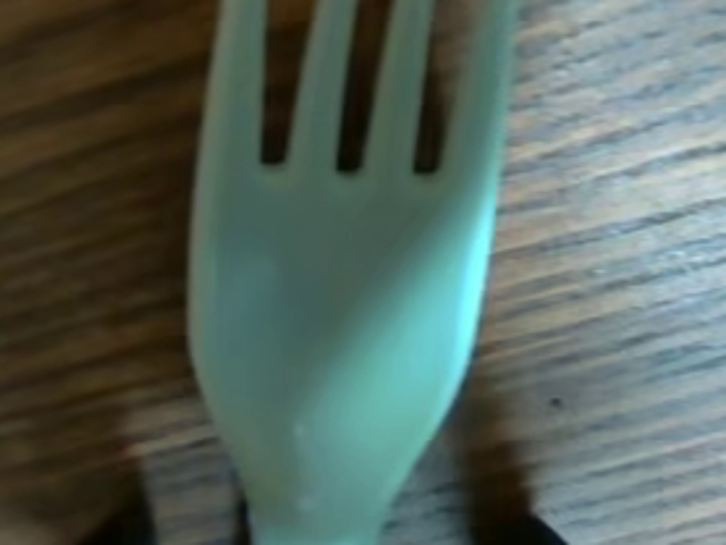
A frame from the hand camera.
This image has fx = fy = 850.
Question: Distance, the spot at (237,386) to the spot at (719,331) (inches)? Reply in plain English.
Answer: The distance of the spot at (237,386) from the spot at (719,331) is about 1.8 inches.

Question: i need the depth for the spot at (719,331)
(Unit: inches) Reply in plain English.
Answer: The depth of the spot at (719,331) is 3.3 inches.

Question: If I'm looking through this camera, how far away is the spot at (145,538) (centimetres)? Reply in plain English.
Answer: In camera coordinates, the spot at (145,538) has a depth of 9.0 centimetres.

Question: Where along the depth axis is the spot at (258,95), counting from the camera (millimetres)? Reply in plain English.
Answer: In camera coordinates, the spot at (258,95) has a depth of 67 millimetres.

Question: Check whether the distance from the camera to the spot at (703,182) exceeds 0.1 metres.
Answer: Nope

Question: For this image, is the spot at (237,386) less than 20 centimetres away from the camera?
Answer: Yep

